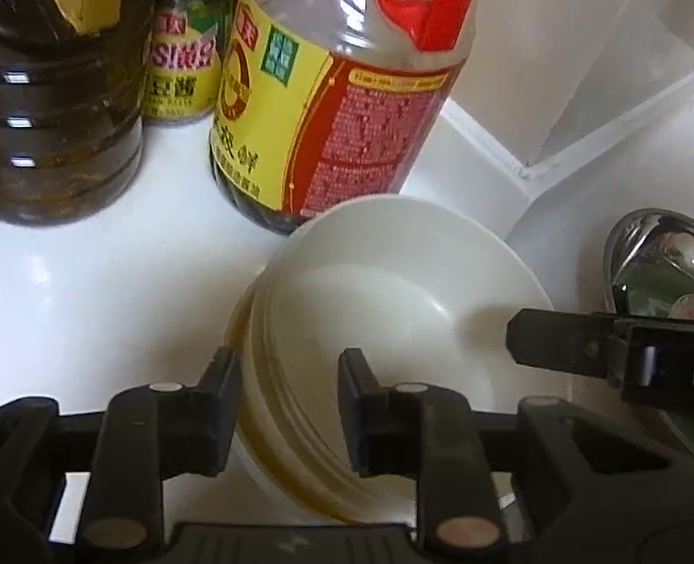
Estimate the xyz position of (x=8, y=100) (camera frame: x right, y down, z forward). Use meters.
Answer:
(-0.137, -0.071, 0.209)

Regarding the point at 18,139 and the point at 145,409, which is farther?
the point at 18,139

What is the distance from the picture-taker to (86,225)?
0.935ft

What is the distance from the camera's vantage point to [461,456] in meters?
0.083

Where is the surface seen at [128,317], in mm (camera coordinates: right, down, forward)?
(-99, 17, 265)

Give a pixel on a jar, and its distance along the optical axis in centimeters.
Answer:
(187, 27), 28.5 centimeters

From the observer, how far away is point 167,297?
0.910ft

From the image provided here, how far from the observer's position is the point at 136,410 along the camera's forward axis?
0.305ft

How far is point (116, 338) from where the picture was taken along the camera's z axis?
0.844 feet

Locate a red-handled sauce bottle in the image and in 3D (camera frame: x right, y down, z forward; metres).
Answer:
[348,107], at (0.001, -0.072, 0.245)

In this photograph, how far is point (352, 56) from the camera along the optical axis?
22.6 cm

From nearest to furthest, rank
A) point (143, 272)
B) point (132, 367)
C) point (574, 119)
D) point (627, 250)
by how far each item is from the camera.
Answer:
point (132, 367) → point (143, 272) → point (574, 119) → point (627, 250)

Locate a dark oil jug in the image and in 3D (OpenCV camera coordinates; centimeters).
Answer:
(41, 91), at (-12.2, -7.5, 21.1)

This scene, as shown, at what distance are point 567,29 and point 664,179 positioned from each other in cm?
29.0

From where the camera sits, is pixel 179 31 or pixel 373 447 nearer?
pixel 373 447

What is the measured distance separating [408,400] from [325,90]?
0.165 m

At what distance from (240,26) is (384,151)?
87mm

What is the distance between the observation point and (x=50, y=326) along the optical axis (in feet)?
0.817

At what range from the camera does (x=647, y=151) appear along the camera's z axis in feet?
1.672

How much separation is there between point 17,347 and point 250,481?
0.117m
